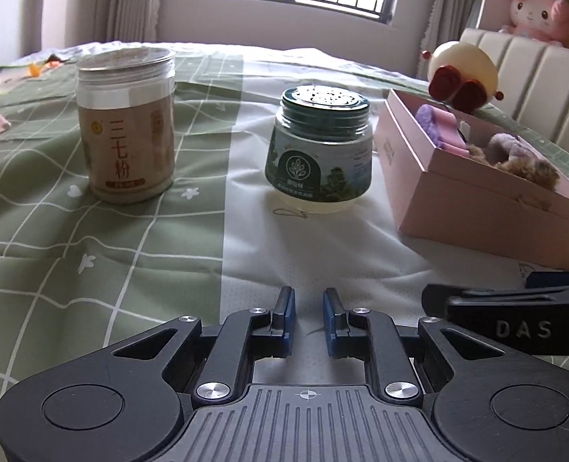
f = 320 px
Query: Please determine whether the padded headboard at <562, 84> is closer to the camera than the green-lidded jar at <321, 148>. Format: JSON
Result: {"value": false}
Query: How far into the scene is the spot at pixel <260, 188>, counting from the camera? Measure in centimeters. Format: JSON
Result: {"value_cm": 23.9}
Query: What's the as-the-crow-flies distance from the padded headboard at <562, 84> to the tan powder jar at <127, 123>? Measure in centimeters. Format: JSON
Result: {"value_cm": 100.8}
Query: How far does the camera sit from the box at <477, 204>? Measure in centimeters. Format: JSON
Result: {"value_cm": 19.2}
Query: Distance from the pink plush at <537, 12> to the box at <477, 204>? Measure in centimeters. Format: JSON
Result: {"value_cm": 139.7}
Query: In this picture, how far from the camera is the pink plush at <537, 12>? Measure in centimeters. Format: JSON
Result: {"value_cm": 76.7}
Query: Please identify which of the tan powder jar at <127, 123> and the spot at pixel <329, 89> is nearest the camera. Format: JSON
Result: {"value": "tan powder jar at <127, 123>"}
